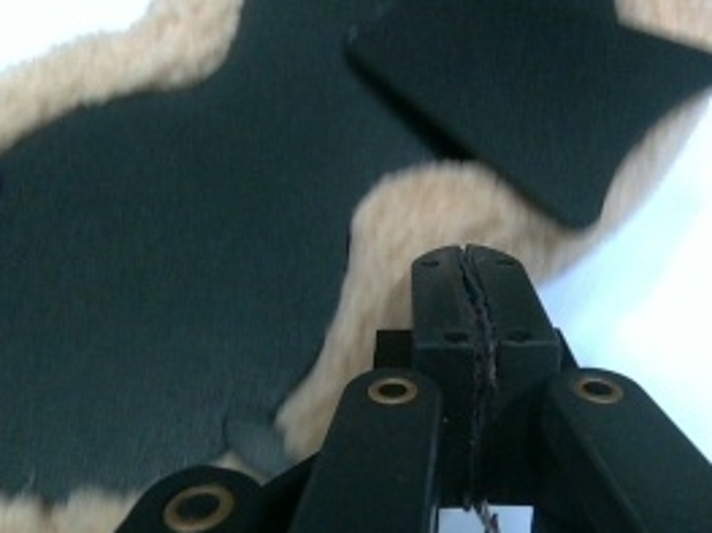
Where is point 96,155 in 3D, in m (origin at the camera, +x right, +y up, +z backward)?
(-0.072, 0.031, -0.172)

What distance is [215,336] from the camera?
12.9cm

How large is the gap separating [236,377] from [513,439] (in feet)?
0.207

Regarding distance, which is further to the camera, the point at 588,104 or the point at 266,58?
the point at 266,58

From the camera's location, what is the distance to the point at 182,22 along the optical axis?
0.185 metres

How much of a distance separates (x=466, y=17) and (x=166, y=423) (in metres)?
0.133

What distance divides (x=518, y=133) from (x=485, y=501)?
3.58 inches

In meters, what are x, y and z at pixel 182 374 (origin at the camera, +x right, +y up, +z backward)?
(-0.035, -0.022, -0.124)

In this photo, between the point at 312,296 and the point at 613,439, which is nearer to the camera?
the point at 613,439

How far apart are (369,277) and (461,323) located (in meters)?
0.047

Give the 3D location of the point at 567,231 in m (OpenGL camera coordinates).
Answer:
(0.046, 0.008, -0.124)

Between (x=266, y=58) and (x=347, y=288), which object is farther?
(x=266, y=58)

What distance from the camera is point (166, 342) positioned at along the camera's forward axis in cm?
13.0

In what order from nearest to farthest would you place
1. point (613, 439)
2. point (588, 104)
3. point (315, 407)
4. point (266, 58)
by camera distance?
1. point (613, 439)
2. point (315, 407)
3. point (588, 104)
4. point (266, 58)

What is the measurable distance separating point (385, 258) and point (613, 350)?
0.053 m

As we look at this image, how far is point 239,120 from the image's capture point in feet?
0.559

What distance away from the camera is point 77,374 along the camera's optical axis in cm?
12.9

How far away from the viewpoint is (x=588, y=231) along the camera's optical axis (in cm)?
12.2

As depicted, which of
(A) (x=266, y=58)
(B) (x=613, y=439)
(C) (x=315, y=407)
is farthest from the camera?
(A) (x=266, y=58)

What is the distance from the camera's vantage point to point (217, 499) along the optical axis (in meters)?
0.061

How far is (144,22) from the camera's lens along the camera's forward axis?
0.187 meters

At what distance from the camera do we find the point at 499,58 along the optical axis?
0.159 metres

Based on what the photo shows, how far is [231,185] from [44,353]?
0.059 meters
